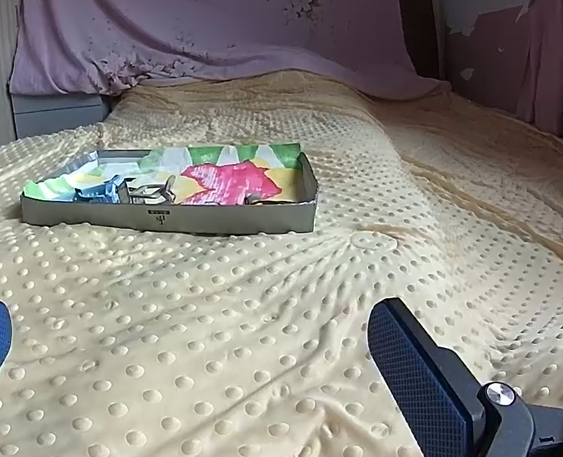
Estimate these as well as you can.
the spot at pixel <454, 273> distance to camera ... 424 mm
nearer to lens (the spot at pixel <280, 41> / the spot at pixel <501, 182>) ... The spot at pixel <501, 182>
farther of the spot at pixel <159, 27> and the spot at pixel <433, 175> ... The spot at pixel <159, 27>
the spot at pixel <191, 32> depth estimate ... 1590 mm
